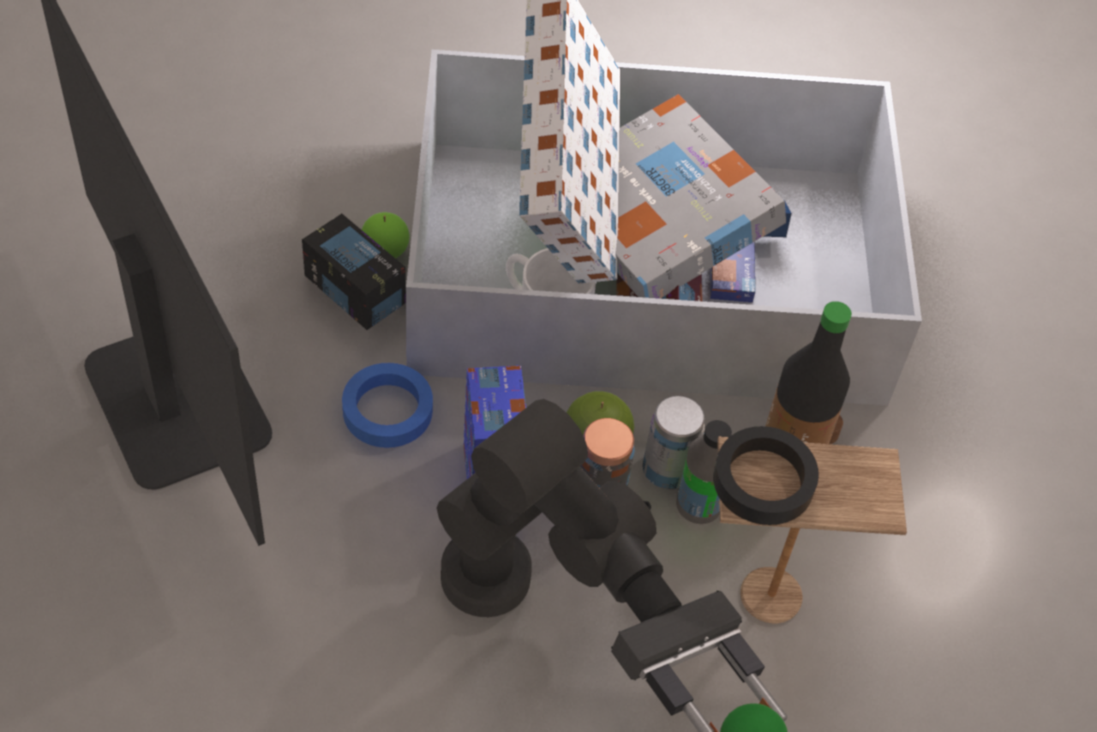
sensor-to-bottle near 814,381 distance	1.80 m.
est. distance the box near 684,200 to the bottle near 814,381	0.34 m.
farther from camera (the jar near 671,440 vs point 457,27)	Point 457,27.
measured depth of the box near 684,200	2.03 m.
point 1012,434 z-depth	2.04 m.
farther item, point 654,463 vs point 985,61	Point 985,61.
